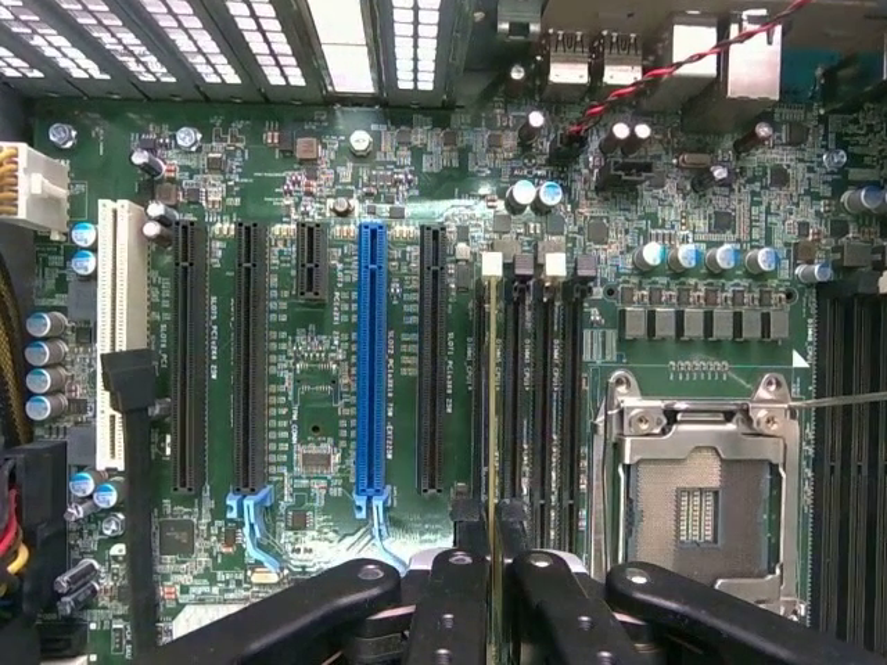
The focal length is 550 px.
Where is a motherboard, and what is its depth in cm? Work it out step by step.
Location: (402, 312)
Opposite edges: (65, 381), (814, 381)
Size in pixels = 814 - 65 = 749 px
Physical size: about 26.5 cm
Depth = focal length * physical size / size in pixels = 550 * 26.5 / 749 = 19.5 cm
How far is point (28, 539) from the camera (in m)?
0.164
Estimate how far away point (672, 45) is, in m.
0.166
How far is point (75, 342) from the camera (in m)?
0.184
